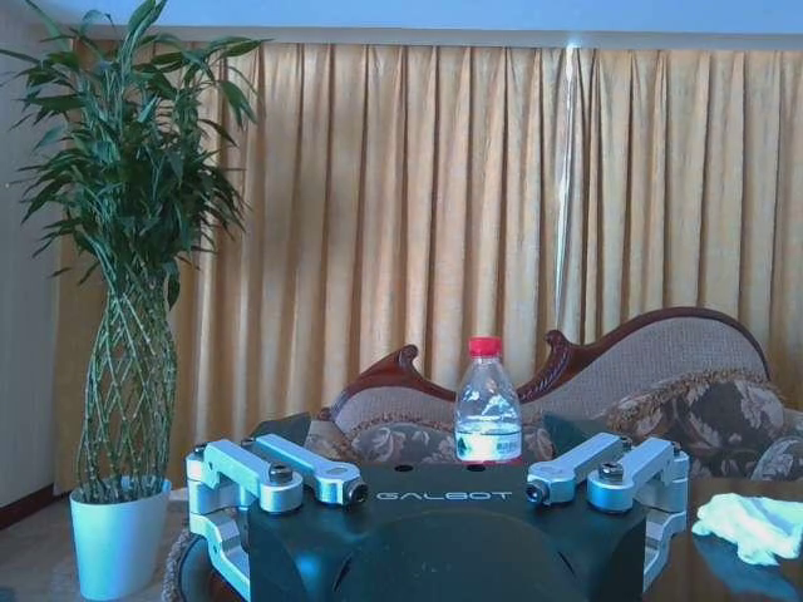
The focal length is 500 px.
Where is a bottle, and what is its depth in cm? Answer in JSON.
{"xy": [487, 408], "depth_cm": 47.6}
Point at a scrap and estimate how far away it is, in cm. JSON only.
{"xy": [753, 524], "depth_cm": 49.0}
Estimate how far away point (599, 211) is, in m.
2.455
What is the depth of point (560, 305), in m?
2.418
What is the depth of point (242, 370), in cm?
244.2
